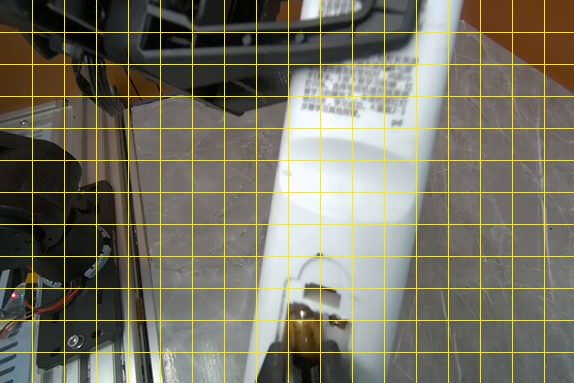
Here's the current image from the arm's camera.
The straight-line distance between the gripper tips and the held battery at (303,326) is 0.013 m.
